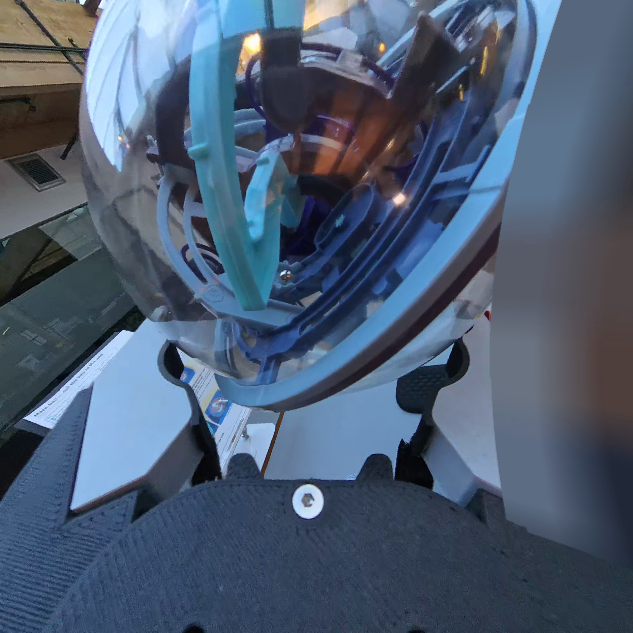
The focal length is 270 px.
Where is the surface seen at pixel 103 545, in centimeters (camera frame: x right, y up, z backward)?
(-3.8, -4.1, -4.8)

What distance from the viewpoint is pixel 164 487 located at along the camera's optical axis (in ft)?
0.20

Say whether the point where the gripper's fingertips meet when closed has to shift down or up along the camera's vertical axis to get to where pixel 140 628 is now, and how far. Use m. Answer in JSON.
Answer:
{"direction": "down", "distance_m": 0.058}

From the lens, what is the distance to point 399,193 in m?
0.06

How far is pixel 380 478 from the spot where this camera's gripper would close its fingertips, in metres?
0.11

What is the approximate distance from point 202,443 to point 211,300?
0.131ft

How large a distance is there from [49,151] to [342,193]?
5.81 metres

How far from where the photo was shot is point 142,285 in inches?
3.25

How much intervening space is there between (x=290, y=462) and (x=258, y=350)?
77.6 centimetres

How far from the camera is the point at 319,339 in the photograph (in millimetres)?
68

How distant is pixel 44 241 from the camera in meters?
3.51

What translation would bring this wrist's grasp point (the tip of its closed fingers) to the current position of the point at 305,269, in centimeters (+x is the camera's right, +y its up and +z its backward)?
(-0.3, -0.1, 7.9)

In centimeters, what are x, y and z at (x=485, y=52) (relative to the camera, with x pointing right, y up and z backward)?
(3.7, 5.8, -5.8)

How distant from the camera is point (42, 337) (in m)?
3.21

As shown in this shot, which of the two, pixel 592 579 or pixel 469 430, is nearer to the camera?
pixel 592 579

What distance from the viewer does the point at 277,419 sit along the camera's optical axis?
2.906 ft

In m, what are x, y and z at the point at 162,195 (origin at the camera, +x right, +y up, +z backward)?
(-0.040, 0.032, -0.069)

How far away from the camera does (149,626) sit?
3.7cm

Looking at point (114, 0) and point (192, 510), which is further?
point (114, 0)

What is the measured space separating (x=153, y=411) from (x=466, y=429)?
3.22 inches

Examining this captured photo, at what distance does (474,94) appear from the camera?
58mm

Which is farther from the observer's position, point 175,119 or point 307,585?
point 175,119

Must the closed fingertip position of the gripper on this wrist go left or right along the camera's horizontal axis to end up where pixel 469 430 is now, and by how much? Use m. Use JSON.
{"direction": "right", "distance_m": 0.039}

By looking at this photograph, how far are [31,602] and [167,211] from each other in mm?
79

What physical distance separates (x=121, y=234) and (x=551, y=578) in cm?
12.2
